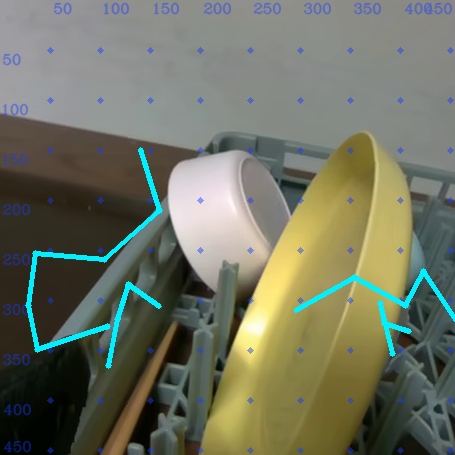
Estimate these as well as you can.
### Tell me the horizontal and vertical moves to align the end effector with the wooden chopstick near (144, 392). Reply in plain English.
Move the gripper 8.4 centimetres left and 12.0 centimetres down.

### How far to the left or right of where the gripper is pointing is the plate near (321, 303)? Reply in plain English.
For the plate near (321, 303): 2.0 centimetres right.

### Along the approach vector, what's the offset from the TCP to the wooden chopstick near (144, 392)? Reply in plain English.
It's 10.7 centimetres.

